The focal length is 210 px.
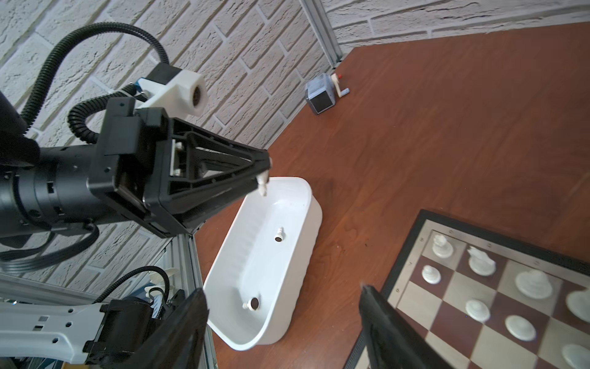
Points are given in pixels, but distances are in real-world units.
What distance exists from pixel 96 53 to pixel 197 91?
1.354ft

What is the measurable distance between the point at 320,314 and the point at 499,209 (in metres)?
0.243

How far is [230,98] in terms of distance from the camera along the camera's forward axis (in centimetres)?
59.2

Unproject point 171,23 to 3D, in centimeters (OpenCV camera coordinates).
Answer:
(-25.2, -33.3, 47.1)

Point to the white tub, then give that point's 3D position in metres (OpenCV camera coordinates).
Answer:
(314, 204), at (0.051, 0.037, 0.332)

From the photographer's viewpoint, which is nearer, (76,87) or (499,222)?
(499,222)

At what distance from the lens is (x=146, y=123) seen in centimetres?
13.6

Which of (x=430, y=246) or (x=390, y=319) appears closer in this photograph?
(x=390, y=319)

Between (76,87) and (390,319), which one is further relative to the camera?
(76,87)

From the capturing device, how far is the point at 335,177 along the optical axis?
399mm

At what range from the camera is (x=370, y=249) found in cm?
29.1

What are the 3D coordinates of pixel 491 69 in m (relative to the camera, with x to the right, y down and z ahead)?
(0.328, -0.162, 0.325)

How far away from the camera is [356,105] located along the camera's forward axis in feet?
1.562

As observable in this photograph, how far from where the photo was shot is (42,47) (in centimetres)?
39.3

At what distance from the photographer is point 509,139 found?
0.857 feet

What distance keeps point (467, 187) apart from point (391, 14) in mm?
418

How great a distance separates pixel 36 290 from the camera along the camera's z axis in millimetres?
522

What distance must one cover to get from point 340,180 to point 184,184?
305mm
